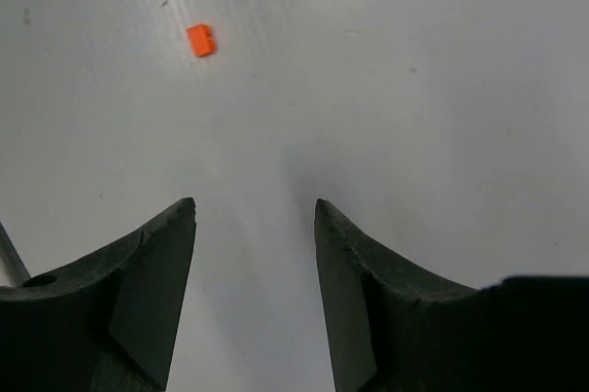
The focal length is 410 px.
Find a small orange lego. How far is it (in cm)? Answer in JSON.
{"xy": [201, 36], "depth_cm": 22.2}
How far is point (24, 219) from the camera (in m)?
0.269
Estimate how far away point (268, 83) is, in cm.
23.0
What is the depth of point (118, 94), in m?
0.241
